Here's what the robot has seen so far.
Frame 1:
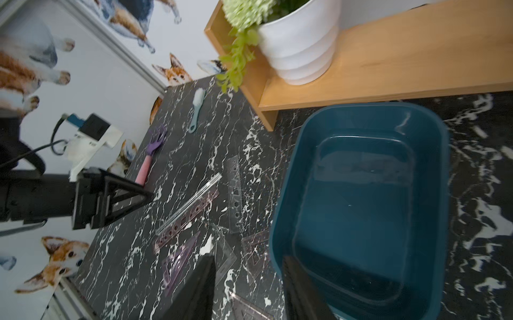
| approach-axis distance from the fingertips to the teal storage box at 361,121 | 21.5 cm. |
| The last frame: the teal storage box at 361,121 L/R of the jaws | Right. |
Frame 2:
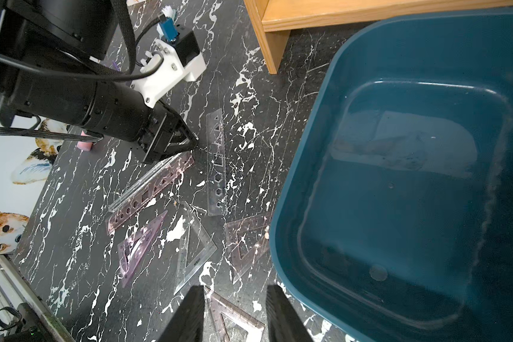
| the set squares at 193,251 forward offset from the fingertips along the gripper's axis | 14.7 cm. |
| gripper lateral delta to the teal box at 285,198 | 4.3 cm to the right. |
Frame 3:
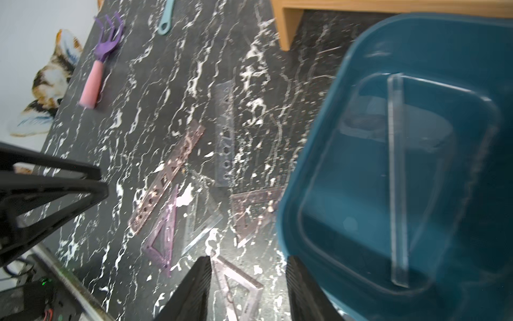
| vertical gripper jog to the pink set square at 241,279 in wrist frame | 14.8 cm down. |
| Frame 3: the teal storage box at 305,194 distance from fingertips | 14.4 cm. |
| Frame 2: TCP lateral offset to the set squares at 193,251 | 6.1 cm to the left. |
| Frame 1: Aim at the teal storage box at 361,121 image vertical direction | Up. |
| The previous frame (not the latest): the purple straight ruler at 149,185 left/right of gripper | Left. |
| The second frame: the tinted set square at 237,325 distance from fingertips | 17.2 cm. |
